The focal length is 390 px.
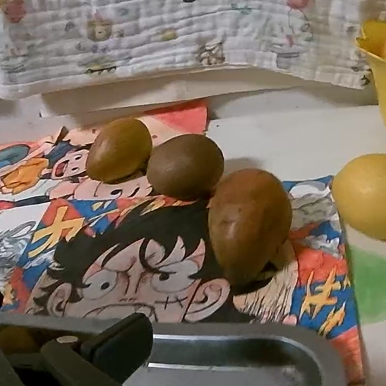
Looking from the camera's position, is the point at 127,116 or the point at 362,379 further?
the point at 127,116

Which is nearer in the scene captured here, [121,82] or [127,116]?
[121,82]

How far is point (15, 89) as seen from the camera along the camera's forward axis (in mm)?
409

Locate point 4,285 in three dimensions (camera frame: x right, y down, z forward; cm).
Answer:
(-16.1, 7.2, 29.6)

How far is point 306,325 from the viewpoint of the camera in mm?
192

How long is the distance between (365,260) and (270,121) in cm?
23.2

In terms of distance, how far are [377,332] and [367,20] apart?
29.7 cm

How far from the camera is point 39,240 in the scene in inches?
13.03

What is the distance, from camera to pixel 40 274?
0.297 meters

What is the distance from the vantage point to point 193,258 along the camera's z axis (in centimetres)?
26.6

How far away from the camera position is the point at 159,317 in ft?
0.751

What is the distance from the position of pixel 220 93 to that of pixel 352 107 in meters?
0.149

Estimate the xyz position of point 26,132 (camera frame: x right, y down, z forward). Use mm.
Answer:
(-244, -89, 530)

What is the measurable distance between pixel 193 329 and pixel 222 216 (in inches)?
2.74

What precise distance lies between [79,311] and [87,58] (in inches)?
10.99

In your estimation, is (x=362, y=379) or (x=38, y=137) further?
(x=38, y=137)

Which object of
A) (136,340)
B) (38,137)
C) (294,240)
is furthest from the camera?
(38,137)

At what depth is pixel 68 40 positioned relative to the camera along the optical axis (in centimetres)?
40.1

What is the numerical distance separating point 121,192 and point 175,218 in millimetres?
85

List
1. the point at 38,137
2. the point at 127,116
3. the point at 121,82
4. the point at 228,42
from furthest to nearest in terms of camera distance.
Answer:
the point at 38,137, the point at 127,116, the point at 121,82, the point at 228,42

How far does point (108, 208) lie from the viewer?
1.146 ft

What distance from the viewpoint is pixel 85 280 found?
10.94 inches

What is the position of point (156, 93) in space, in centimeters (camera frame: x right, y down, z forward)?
(-4.5, -11.2, 44.1)
